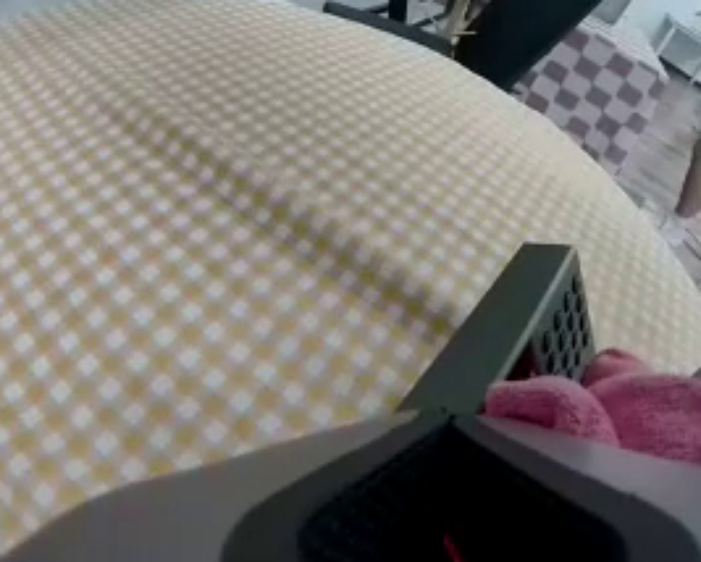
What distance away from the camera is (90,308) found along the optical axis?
0.265 m

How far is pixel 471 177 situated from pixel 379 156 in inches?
3.91

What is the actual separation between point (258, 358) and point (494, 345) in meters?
0.180

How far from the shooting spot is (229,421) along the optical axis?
244mm

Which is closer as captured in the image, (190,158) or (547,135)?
(190,158)

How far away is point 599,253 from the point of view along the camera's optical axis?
36.1 centimetres

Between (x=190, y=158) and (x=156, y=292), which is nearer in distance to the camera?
(x=156, y=292)

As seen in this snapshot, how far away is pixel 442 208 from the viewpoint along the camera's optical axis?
1.177 ft

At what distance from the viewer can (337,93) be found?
1.413ft

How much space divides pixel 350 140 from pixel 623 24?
1898 millimetres

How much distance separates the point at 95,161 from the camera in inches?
12.95

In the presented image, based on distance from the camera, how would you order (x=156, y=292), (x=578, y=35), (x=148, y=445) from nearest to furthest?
(x=148, y=445)
(x=156, y=292)
(x=578, y=35)

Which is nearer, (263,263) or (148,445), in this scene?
(148,445)

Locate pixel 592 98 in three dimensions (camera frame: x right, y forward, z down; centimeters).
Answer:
(86.0, 115.6, -66.0)

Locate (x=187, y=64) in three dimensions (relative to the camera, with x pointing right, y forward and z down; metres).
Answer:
(-0.200, 0.420, -0.242)

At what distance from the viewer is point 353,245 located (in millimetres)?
323

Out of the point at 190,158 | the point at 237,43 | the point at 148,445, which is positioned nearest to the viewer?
the point at 148,445

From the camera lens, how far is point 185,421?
0.240 metres

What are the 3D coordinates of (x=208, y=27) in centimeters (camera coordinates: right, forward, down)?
(-20.5, 46.9, -32.8)

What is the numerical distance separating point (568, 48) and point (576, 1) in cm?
61.2

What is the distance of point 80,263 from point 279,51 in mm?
348

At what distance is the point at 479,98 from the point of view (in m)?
0.481

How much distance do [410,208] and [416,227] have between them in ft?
0.071
